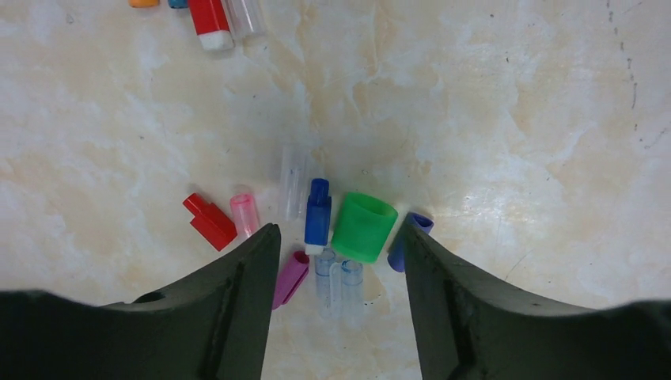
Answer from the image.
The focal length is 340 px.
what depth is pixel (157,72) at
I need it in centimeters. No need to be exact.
17 cm.
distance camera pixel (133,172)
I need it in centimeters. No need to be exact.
20 cm.
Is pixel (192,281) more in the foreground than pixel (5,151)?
Yes.
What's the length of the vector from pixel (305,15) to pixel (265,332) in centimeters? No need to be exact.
13 cm.
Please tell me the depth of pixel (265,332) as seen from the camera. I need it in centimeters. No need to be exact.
12 cm.
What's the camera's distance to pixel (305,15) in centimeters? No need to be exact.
15 cm.
